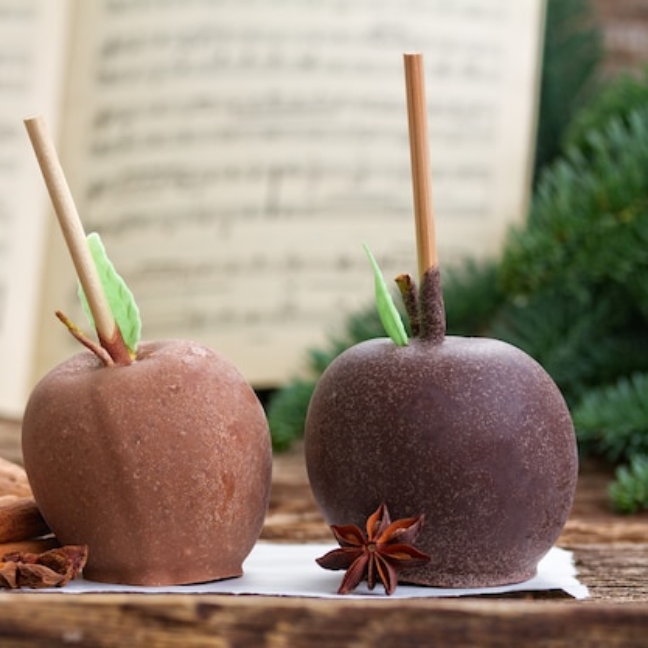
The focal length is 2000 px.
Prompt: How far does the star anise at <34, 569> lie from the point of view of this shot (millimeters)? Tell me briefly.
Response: Looks like 568 millimetres.

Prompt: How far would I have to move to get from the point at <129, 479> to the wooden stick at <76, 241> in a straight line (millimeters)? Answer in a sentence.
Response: It comes to 73 millimetres.

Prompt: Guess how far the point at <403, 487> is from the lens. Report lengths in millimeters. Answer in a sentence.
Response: The camera is 581 millimetres from the point at <403, 487>.

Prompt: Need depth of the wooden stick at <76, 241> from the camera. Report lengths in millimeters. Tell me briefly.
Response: About 588 millimetres from the camera.

